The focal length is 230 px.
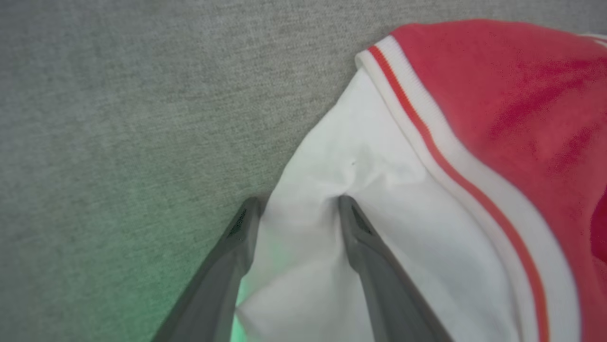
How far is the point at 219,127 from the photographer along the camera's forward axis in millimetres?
86

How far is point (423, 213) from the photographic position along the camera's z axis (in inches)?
3.78

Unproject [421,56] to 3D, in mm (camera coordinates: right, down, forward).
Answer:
(49, -44, 94)

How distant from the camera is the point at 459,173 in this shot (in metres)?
0.099

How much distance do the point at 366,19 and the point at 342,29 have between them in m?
0.012

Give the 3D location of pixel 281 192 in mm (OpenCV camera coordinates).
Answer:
(-8, 11, 89)

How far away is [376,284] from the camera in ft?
0.220

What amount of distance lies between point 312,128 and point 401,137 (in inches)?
1.49

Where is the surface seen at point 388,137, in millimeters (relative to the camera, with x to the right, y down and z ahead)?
(35, -11, 96)

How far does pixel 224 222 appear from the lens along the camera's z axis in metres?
0.088

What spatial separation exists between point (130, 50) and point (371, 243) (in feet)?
0.351

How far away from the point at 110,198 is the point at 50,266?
34 millimetres

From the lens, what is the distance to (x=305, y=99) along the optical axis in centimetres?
9.1

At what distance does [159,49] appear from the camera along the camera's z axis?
82 mm

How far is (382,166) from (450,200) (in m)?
0.034

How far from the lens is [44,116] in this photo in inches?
3.01

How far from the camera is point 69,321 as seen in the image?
81mm
